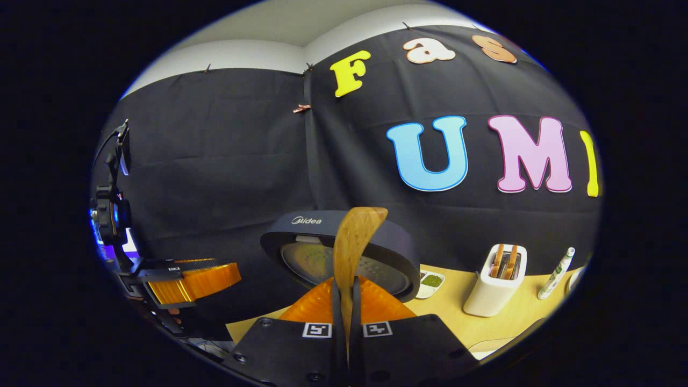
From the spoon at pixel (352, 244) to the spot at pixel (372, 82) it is 86 centimeters.
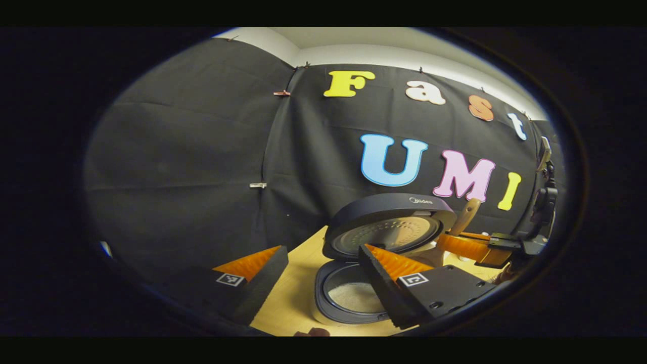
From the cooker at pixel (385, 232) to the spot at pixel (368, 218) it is 12 centimeters.
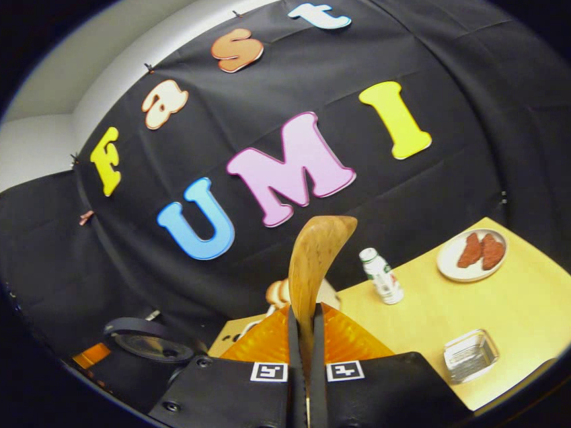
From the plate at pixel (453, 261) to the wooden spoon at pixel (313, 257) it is 56 centimeters.
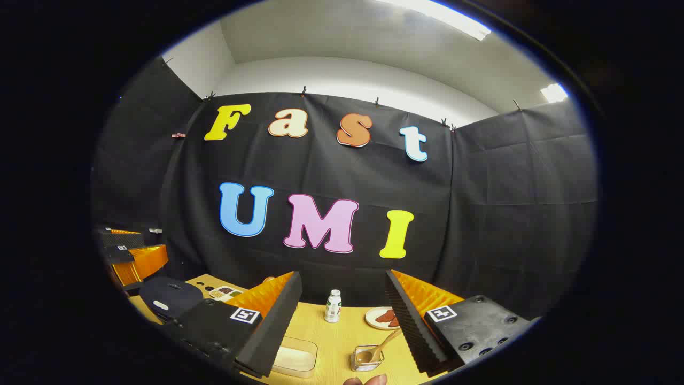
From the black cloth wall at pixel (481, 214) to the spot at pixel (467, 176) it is 32 centimeters.
